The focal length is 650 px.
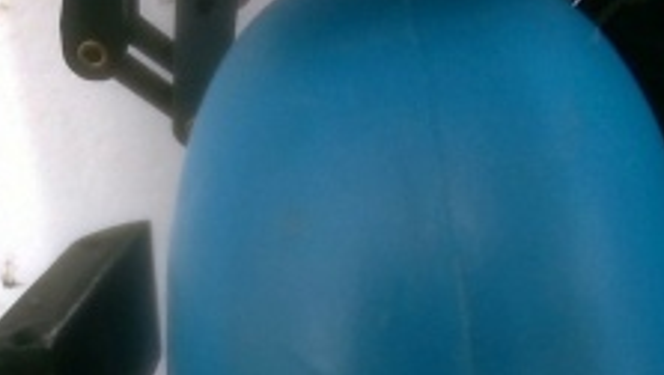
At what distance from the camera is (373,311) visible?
60mm

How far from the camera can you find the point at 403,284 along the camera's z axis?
60 mm

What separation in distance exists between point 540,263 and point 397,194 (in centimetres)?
1.5

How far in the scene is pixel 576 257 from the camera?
61 millimetres

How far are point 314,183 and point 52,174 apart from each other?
0.233m

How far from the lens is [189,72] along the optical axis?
0.114 metres

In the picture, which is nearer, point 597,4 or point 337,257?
point 337,257

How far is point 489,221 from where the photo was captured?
0.062 metres

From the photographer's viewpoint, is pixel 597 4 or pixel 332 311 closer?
pixel 332 311

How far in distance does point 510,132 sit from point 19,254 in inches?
10.37

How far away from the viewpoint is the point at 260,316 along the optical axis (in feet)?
0.202

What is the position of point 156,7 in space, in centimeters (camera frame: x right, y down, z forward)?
(-6.8, -6.9, 25.1)

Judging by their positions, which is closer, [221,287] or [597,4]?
[221,287]

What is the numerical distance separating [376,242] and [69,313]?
37mm

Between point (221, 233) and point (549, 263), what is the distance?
0.106 feet

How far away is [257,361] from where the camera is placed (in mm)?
61

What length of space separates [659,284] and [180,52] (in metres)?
0.083

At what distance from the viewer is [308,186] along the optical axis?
0.065m

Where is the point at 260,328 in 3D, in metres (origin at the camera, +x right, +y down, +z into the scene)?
(-0.007, 0.014, 0.061)

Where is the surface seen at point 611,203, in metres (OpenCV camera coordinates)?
(0.027, 0.002, 0.064)

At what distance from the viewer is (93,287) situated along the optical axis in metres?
0.079
